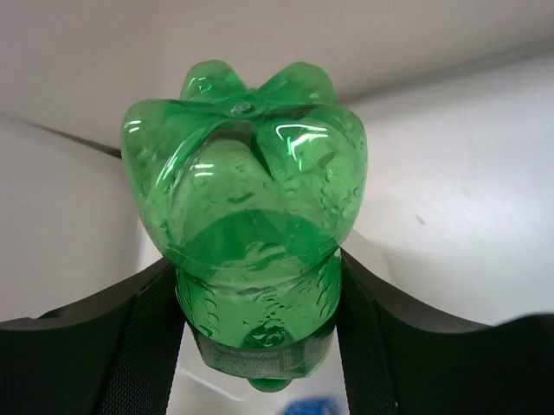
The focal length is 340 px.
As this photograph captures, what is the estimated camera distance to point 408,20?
44.2cm

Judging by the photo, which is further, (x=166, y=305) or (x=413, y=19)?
(x=413, y=19)

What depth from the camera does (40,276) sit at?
793 mm

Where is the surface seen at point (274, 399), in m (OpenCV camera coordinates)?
(-0.004, 0.327, 0.588)

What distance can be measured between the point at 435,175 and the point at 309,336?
463mm

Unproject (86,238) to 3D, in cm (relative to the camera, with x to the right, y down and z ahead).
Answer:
(-50.3, 6.7, 88.5)

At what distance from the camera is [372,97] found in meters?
0.59

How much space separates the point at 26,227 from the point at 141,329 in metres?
0.88

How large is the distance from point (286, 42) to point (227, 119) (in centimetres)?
45.8

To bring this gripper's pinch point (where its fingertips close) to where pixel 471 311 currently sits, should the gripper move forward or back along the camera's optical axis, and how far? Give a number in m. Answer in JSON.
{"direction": "forward", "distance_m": 0.295}

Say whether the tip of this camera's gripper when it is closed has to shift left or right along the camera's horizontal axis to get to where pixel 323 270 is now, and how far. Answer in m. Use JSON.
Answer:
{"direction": "right", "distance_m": 0.021}

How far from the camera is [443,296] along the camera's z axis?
46.7 cm

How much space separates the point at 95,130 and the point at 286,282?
884mm

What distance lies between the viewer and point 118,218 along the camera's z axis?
0.96m

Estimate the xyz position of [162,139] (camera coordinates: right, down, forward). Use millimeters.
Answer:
(-31, -20, 91)

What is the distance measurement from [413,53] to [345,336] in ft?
1.68

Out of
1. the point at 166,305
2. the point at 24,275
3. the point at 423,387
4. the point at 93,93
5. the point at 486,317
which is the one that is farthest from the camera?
the point at 24,275

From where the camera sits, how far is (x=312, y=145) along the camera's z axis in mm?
91

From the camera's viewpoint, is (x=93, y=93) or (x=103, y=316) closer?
(x=103, y=316)

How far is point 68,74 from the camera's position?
595 mm

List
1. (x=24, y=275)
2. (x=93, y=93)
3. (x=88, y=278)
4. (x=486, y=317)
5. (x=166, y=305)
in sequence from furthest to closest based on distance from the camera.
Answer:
1. (x=88, y=278)
2. (x=24, y=275)
3. (x=93, y=93)
4. (x=486, y=317)
5. (x=166, y=305)

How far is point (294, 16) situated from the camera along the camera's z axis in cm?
44.4

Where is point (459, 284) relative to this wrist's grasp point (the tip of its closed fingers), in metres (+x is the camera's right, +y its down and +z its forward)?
(0.254, 0.081, 0.309)

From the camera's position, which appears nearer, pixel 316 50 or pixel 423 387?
pixel 423 387

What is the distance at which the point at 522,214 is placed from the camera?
432 millimetres

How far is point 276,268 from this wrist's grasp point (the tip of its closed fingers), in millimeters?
54

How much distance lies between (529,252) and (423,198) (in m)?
0.15
